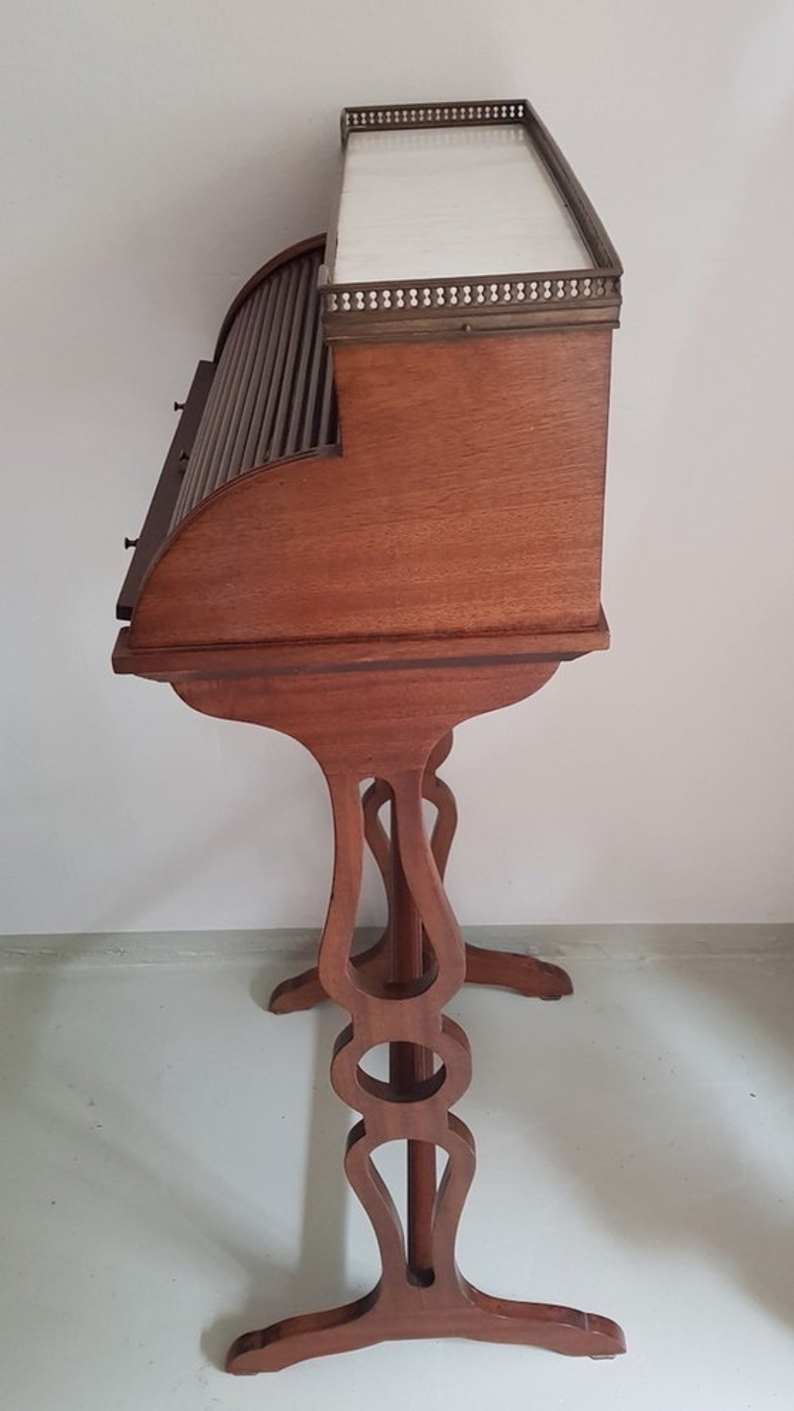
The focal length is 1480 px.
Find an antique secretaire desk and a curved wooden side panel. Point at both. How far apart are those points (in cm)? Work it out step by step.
Antique secretaire desk: at (394, 603), depth ≈ 132.5 cm
Curved wooden side panel: at (411, 505), depth ≈ 127.8 cm
Gap across the image ≈ 8.3 cm
Depth gap = 132.5 - 127.8 = 4.7 cm
Total distance = sqrt(gap across the image^2 + depth gap^2) = sqrt(8.3^2 + 4.7^2) = 9.5 cm
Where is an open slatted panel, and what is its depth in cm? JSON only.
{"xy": [267, 385], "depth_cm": 150.3}
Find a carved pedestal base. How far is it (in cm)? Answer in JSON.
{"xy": [397, 1001], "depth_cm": 156.9}
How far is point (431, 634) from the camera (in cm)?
133.8
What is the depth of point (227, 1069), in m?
2.263
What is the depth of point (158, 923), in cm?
244.0
